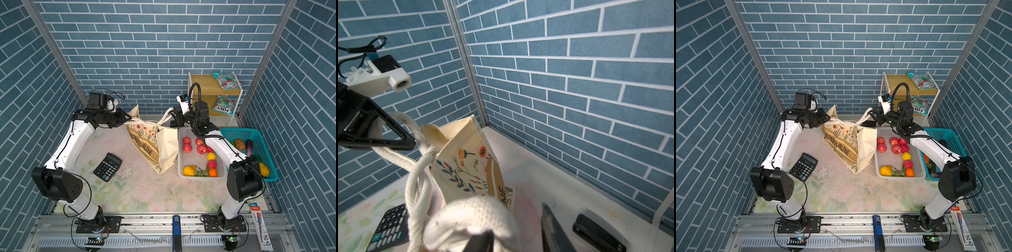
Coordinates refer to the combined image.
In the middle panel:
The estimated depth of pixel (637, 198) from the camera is 349 millimetres.
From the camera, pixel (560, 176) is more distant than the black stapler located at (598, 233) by 180 millimetres.
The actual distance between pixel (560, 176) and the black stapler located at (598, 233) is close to 190 millimetres.
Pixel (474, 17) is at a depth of 548 millimetres.
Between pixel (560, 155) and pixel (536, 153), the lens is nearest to pixel (560, 155).
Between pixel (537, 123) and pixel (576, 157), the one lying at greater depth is pixel (537, 123).
